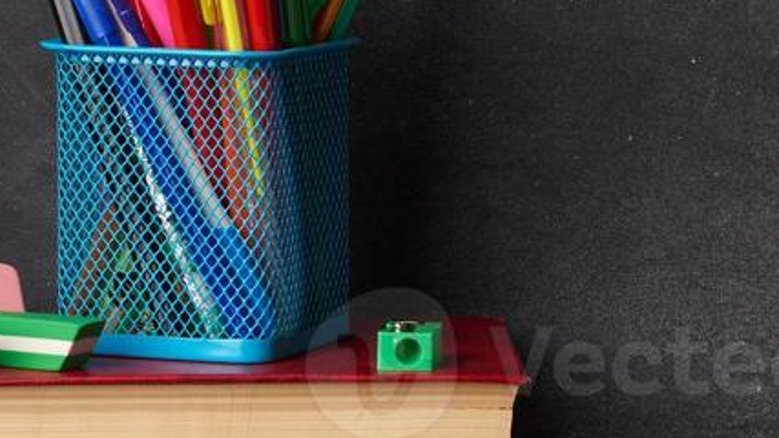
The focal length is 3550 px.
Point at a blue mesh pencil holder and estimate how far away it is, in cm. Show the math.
Position in the image: (201, 196)
Edge pixels: (176, 50), (236, 364)
Apparent size = √((236 − 176)² + (364 − 50)²) = 320 px
Real size ≈ 9.6 cm
Distance from the camera = focal length × real size / apparent size = 3550 × 9.6 / 320 = 106.5 cm
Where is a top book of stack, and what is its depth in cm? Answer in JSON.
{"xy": [183, 422], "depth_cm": 103.8}
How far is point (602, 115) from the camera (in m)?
1.182
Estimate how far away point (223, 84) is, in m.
1.057
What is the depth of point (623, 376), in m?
1.194
